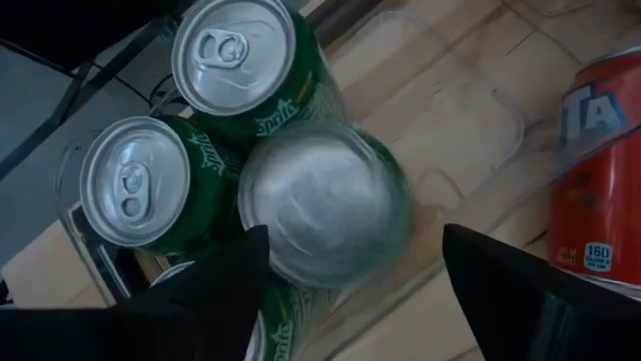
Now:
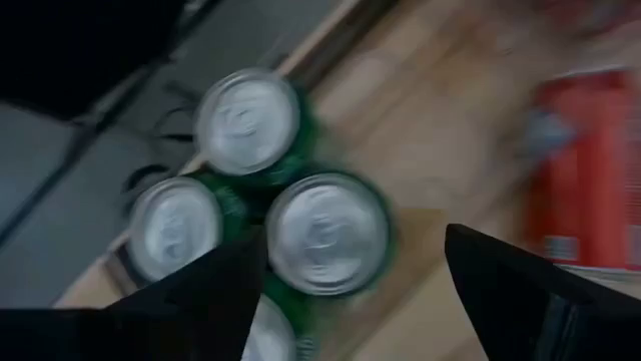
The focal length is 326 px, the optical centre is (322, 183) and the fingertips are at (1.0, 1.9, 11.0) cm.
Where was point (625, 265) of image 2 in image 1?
out of view
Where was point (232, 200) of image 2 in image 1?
[208, 151]
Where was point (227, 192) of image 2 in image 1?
[203, 141]
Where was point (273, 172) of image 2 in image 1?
[259, 120]
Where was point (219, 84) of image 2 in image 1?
[207, 2]
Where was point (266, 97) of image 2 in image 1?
[261, 23]
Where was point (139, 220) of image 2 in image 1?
[93, 165]
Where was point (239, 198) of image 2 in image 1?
[216, 149]
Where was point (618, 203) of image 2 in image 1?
out of view
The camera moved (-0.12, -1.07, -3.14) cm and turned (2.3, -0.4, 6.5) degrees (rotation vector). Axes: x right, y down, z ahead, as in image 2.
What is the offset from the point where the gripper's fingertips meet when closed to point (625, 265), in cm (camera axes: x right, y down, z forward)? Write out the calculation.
Same point in image 1: out of view, so can't triangulate
Estimated depth: about 18.7 cm
Right of the camera: about 17.6 cm
Down from the camera: about 4.7 cm
From the fingertips = (right, down, depth) - fingertips = (17.6, 4.7, 18.7) - (1.0, 1.9, 11.0) = (16.6, 2.8, 7.7) cm
Between the fingers? no
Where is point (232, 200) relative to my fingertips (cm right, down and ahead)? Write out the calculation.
Same point in image 1: (208, 151)
Lens distortion: small
With the camera's turn undone = (208, 151) rotated by (-2.3, 0.4, -6.5) degrees = (209, 177)
Shift in x = 209 - 232 = -23 px
Pixels from centre = 209 - 322 = -113 px
Depth = (focal length * move right - pixels from centre * move ahead) / shift = (326 * (-0.12) - (-113) * (-3.14)) / (-23) = (-39.12 - 354.82) / (-23) = -393.94 / (-23) = 17.1 cm
Right of the camera = (x - centre x) * depth / focal length = (232 - 322) * 17.1 / 326 = -4.7 cm
Down from the camera = (y - centre y) * depth / focal length = (200 - 183) * 17.1 / 326 = 0.9 cm
From the fingertips = (right, down, depth) - fingertips = (-4.7, 0.9, 17.1) - (1.0, 1.9, 11.0) = (-5.7, -1.0, 6.1) cm
Between the fingers? no
